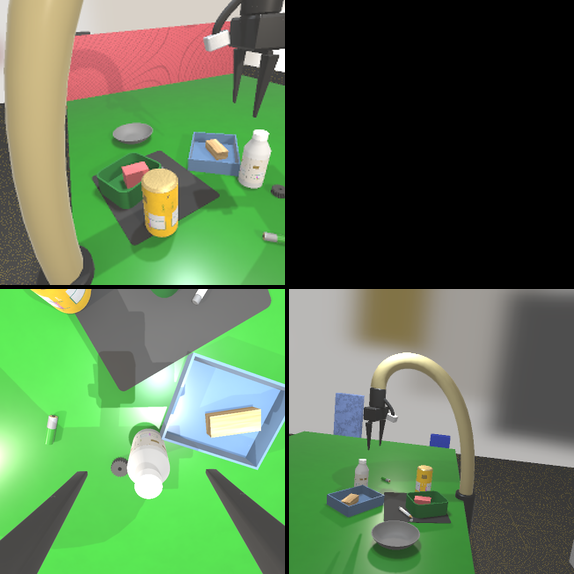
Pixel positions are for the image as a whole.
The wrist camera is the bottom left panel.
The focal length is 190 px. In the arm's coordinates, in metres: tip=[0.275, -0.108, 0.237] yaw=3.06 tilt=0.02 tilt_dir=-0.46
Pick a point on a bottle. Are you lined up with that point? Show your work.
Bottle: at (148, 463)
Where the gripper would land: (147, 416)
Error right in the picture ≈ 0.001 m
Error up in the picture ≈ -0.032 m
Picture right, in the arm's axes = (cos(yaw), sin(yaw)) = (cos(3.06), sin(3.06)) = (-0.997, 0.082)
Picture up, in the arm's axes = (-sin(yaw), cos(yaw)) = (-0.082, -0.997)
Move = error right × picture right + error up × picture up = 0.001 × (-0.997, 0.082) + (-0.032) × (-0.082, -0.997) = (0.002, 0.032) m
Target = tip + move = (0.275, -0.108) + (0.002, 0.032) = (0.277, -0.076) m
Length of the move = √(0.002² + 0.032²) = 0.032 m
Lined up (within 0.02 m)? 0.032 ≥ 0.02, so no
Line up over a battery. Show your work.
Battery: at (51, 429)
Where the gripper would land: (147, 416)
Error right in the picture ≈ -0.161 m
Error up in the picture ≈ -0.017 m
Picture right, in the arm's axes = (cos(yaw), sin(yaw)) = (cos(3.06), sin(3.06)) = (-0.997, 0.082)
Picture up, in the arm's axes = (-sin(yaw), cos(yaw)) = (-0.082, -0.997)
Move = error right × picture right + error up × picture up = -0.161 × (-0.997, 0.082) + (-0.017) × (-0.082, -0.997) = (0.162, 0.004) m
Target = tip + move = (0.275, -0.108) + (0.162, 0.004) = (0.437, -0.104) m
Length of the move = √(0.162² + 0.004²) = 0.162 m
Lined up before moving (within 0.02 m)? 0.162 ≥ 0.02, so no
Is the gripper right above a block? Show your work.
Block: at (233, 422)
Where the gripper would land: (147, 416)
Error right in the picture ≈ 0.132 m
Error up in the picture ≈ -0.006 m
Picture right, in the arm's axes = (cos(yaw), sin(yaw)) = (cos(3.06), sin(3.06)) = (-0.997, 0.082)
Picture up, in the arm's axes = (-sin(yaw), cos(yaw)) = (-0.082, -0.997)
Move = error right × picture right + error up × picture up = 0.132 × (-0.997, 0.082) + (-0.006) × (-0.082, -0.997) = (-0.131, 0.017) m
Target = tip + move = (0.275, -0.108) + (-0.131, 0.017) = (0.144, -0.091) m
Length of the move = √((-0.131)² + 0.017²) = 0.132 m
Lined up (within 0.02 m)? 0.132 ≥ 0.02, so no
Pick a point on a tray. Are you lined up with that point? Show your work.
Tray: at (222, 395)
Where the gripper would land: (147, 416)
Error right in the picture ≈ 0.122 m
Error up in the picture ≈ 0.033 m
Picture right, in the arm's axes = (cos(yaw), sin(yaw)) = (cos(3.06), sin(3.06)) = (-0.997, 0.082)
Picture up, in the arm's axes = (-sin(yaw), cos(yaw)) = (-0.082, -0.997)
Move = error right × picture right + error up × picture up = 0.122 × (-0.997, 0.082) + 0.033 × (-0.082, -0.997) = (-0.124, -0.023) m
Target = tip + move = (0.275, -0.108) + (-0.124, -0.023) = (0.151, -0.131) m
Length of the move = √((-0.124)² + (-0.023)²) = 0.126 m
Lined up (within 0.02 m)? 0.126 ≥ 0.02, so no
